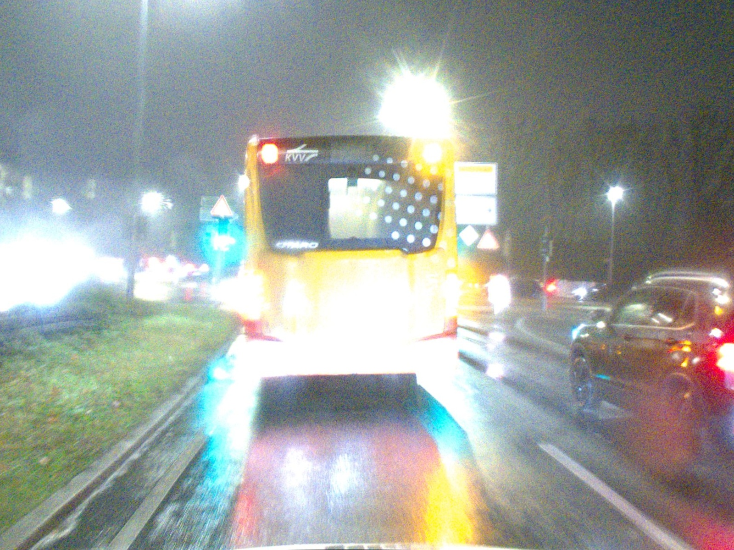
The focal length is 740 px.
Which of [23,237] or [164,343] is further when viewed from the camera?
[164,343]

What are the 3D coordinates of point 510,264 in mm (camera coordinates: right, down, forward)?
(4806, -329, 24963)

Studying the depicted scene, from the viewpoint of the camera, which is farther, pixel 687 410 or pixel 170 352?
pixel 170 352

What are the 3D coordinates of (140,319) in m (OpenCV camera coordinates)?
(-5.26, 0.98, 17.03)

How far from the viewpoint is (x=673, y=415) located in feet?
21.0

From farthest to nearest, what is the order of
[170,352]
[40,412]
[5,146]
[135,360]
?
[5,146]
[170,352]
[135,360]
[40,412]

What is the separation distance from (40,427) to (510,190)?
86.6 feet

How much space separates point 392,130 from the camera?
818 centimetres

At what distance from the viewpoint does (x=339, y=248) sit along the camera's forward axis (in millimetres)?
8082

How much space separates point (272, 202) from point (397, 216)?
4.52 feet

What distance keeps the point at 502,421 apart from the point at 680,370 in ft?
7.59

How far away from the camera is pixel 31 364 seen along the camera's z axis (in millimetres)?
8939

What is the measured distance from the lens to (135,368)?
10147mm

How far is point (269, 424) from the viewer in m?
7.57

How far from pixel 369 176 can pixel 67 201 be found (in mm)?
4062

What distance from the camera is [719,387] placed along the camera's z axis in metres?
5.69

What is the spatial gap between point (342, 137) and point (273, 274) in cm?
162

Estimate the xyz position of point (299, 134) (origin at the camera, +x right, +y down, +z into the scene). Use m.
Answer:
(-0.73, -1.46, 8.02)

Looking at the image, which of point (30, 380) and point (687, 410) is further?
point (30, 380)

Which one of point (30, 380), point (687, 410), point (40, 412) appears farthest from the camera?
point (30, 380)

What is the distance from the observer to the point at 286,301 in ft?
26.3

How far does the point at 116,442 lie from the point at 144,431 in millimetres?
461

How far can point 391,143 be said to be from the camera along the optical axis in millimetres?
8176
